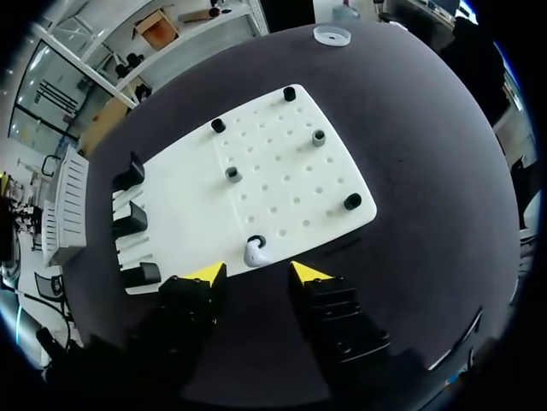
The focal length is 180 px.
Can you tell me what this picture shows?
A wide-angle view past two black gripper jaws with yellow tips shows a white board with holes and several dark pegs on a dark table, with shelves and other room clutter in the background.
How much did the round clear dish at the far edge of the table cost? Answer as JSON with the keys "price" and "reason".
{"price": null, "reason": "The photo doesn't show what the dish cost, so I can't tell."}
Is the distance from the camera to the white earbud located at 253,252 greater than the distance to the white board located at 283,171?
no
Depth estimate for the point at 320,197, please. Report lengths in cm. Roughly is fine. Spell it out.
fourteen centimetres
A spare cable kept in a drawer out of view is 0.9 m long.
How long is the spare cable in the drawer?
The spare cable is 0.9 m long.
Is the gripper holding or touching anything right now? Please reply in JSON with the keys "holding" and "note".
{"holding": null, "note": "The yellow-tipped jaws are apart with nothing clearly gripped between them; a small white item lies just ahead of them, and contact can't be confirmed."}
What's the straight distance from the white earbud located at 253,252 over to the white board located at 283,171 (cm)? Roughly is fine. Spell it out.
seven centimetres
